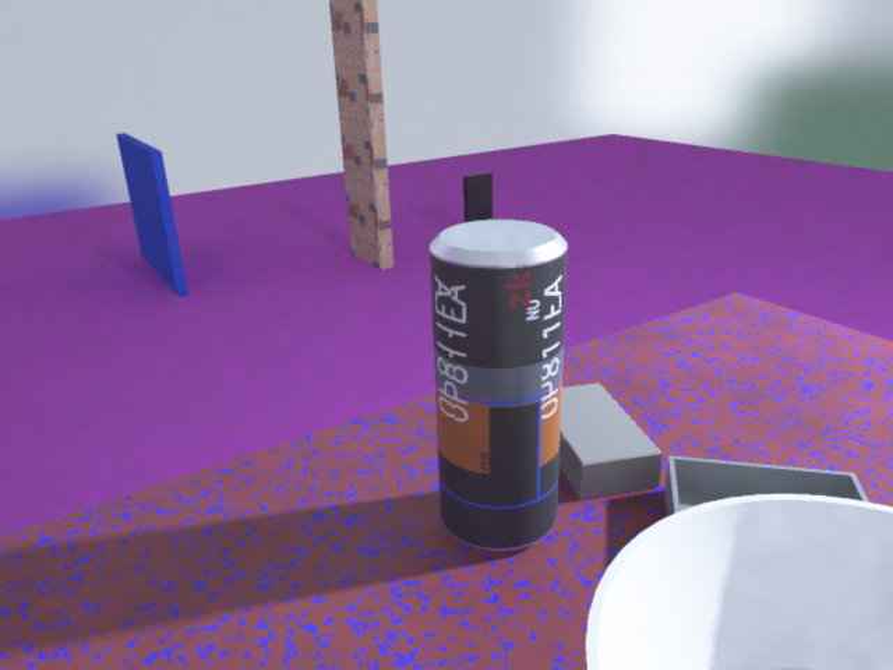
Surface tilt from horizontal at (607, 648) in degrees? 69°.
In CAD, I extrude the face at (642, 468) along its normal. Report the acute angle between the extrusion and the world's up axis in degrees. 90°.
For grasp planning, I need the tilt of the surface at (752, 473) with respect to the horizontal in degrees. 89°.
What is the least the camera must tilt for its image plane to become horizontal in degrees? 67°.
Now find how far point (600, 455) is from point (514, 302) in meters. 0.11 m.
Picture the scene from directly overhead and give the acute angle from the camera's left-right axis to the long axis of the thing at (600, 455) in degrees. 78°.
